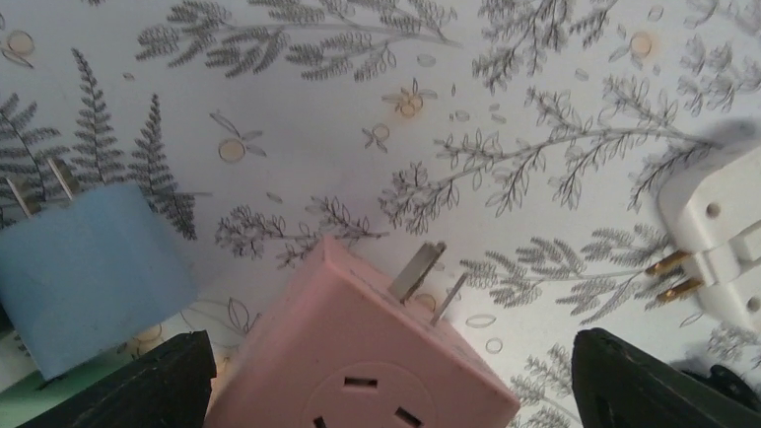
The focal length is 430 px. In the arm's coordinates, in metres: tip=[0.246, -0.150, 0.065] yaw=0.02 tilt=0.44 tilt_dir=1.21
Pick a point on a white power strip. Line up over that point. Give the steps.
White power strip: at (726, 200)
Going straight down, the gripper lands at: (390, 353)
Gap right in the picture ≈ 0.133 m
Gap up in the picture ≈ 0.029 m
Picture right, in the arm's axes = (cos(yaw), sin(yaw)) = (cos(0.02), sin(0.02)) = (1.000, 0.020)
Picture up, in the arm's axes = (-sin(yaw), cos(yaw)) = (-0.020, 1.000)
Move = gap right × picture right + gap up × picture up = 0.133 × (1.000, 0.020) + 0.029 × (-0.020, 1.000) = (0.132, 0.032) m
New position = tip + move = (0.246, -0.150) + (0.132, 0.032) = (0.378, -0.118) m
Length of the move = √(0.132² + 0.032²) = 0.136 m
Already lined up (within 0.02 m)? 0.136 ≥ 0.02, so no
